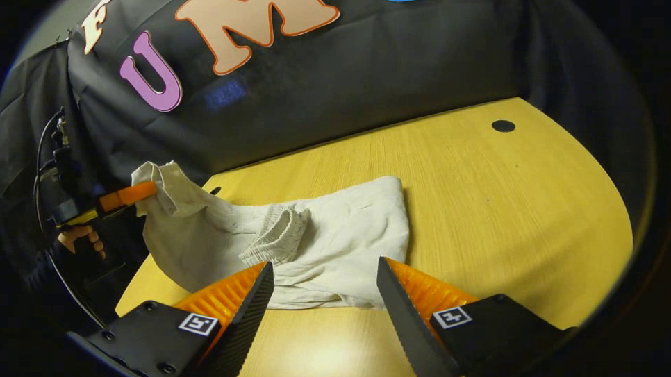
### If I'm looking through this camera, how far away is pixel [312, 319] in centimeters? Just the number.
25.0

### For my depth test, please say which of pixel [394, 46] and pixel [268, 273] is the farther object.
pixel [394, 46]

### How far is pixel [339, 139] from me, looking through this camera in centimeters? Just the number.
64.7

